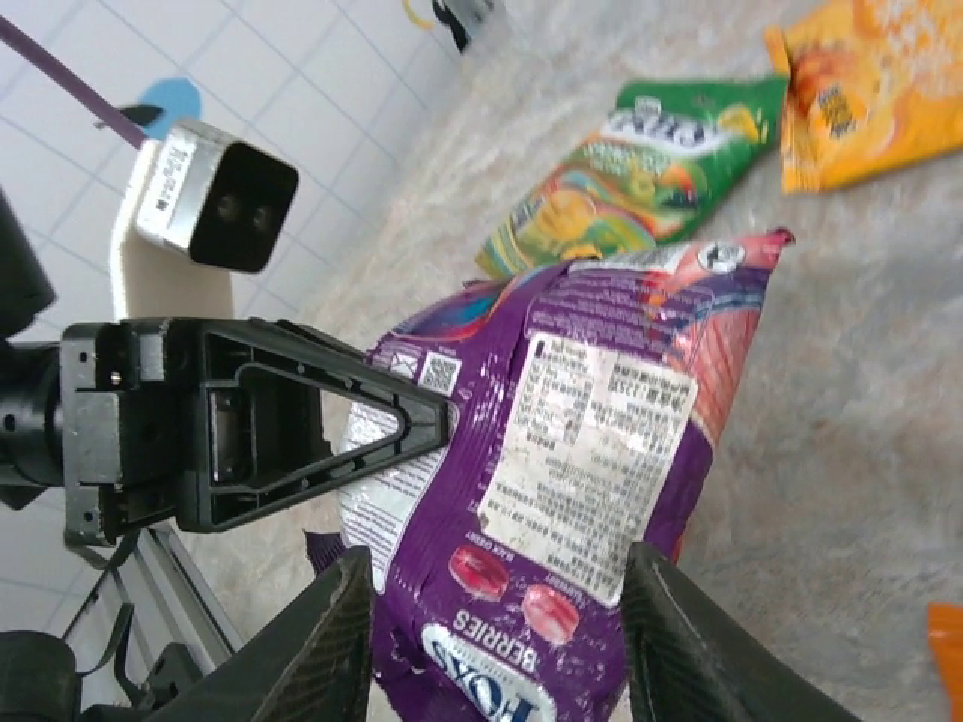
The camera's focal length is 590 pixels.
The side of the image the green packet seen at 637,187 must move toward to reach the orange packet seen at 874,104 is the right.
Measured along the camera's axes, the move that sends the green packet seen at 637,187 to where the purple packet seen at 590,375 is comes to 5.2 cm to the left, 9.5 cm down and 15.3 cm back.
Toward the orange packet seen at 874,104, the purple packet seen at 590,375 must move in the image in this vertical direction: up.
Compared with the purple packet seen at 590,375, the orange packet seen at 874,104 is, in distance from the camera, farther.
